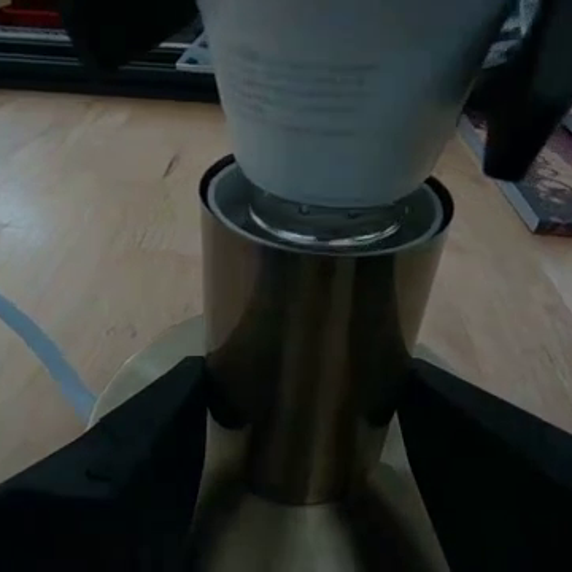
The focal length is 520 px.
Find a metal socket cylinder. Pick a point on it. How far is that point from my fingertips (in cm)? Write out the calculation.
Where the fingertips would meet: at (304, 380), depth ≈ 11.0 cm
Metal socket cylinder: at (310, 309), depth ≈ 7.8 cm
Forward = object depth - fingertip depth = 7.8 - 11.0 = -3.2 cm
Right of the fingertips ≈ -0.2 cm
Down from the fingertips ≈ -1.6 cm
Total distance = √(forward² + right² + down²) = √((-3.2)² + (-0.2)² + (-1.6)²) = 3.6 cm
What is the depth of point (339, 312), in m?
0.078
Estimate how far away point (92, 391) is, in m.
0.147
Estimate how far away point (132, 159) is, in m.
0.279
